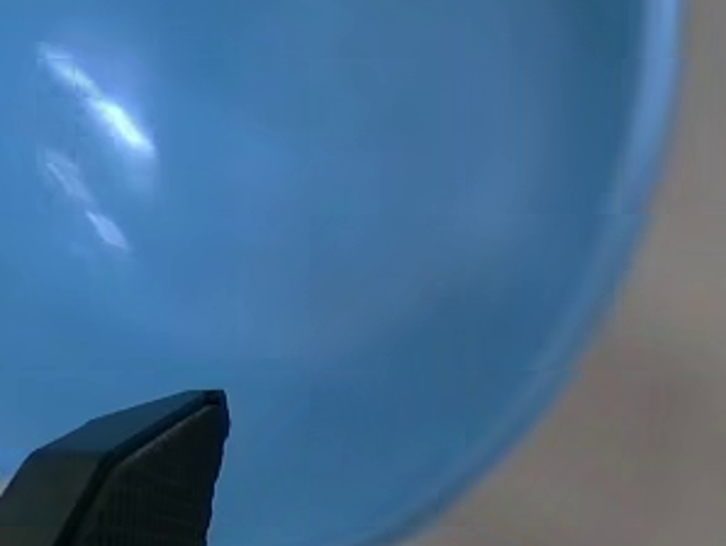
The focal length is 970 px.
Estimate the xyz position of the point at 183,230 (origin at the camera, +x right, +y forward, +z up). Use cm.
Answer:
(-3.0, 17.0, 0.7)

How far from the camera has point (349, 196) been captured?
15.8 cm

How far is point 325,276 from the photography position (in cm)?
15.9

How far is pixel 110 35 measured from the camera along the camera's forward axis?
0.172 metres

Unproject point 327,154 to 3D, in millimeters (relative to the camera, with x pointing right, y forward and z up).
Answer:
(-5, 161, 19)

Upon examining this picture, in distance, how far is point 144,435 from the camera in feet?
0.285

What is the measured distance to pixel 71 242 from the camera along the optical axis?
0.567ft

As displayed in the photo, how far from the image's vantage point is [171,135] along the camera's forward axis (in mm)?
171

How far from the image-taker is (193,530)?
93 mm

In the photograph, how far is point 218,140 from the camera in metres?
0.169

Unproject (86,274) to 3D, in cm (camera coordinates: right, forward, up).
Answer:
(-4.7, 17.2, 0.0)

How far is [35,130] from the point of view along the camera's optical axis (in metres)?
0.173
